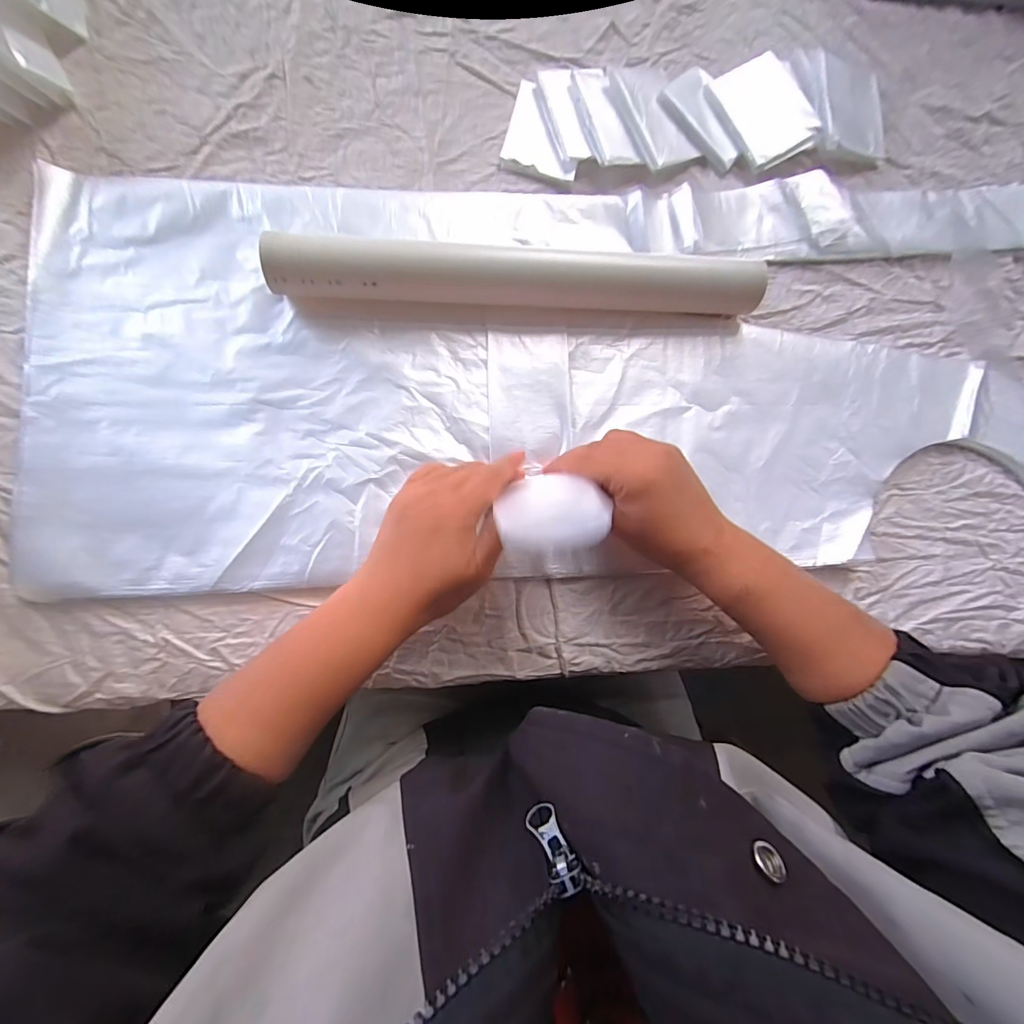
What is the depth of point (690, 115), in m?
0.378
